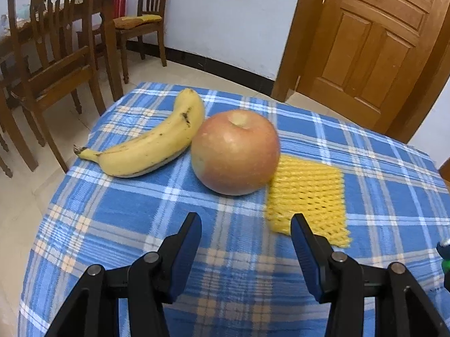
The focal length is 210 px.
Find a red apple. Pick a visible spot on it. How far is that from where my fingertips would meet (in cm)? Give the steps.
Where the fingertips would meet: at (248, 218), depth ≈ 13.1 cm
Red apple: at (234, 147), depth ≈ 13.5 cm
Forward = object depth - fingertip depth = 13.5 - 13.1 = 0.4 cm
Right of the fingertips ≈ -0.9 cm
Down from the fingertips ≈ -4.6 cm
Total distance = √(forward² + right² + down²) = √(0.4² + (-0.9)² + (-4.6)²) = 4.7 cm
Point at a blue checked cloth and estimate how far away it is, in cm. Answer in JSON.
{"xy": [246, 317], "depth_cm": 11.1}
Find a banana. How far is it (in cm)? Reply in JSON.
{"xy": [137, 156], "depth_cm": 15.0}
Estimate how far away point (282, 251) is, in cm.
14.8
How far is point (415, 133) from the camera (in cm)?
98.6
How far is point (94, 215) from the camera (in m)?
0.133
